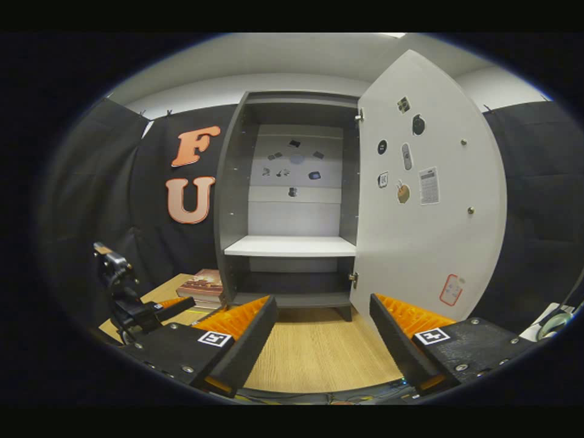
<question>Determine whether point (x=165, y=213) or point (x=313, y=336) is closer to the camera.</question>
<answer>point (x=313, y=336)</answer>
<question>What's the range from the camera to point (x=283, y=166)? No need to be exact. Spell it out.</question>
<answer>seven hundred ninety millimetres</answer>
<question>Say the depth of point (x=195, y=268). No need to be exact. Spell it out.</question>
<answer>one thousand one millimetres</answer>
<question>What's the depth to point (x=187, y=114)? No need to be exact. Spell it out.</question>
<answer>eight hundred ninety-five millimetres</answer>
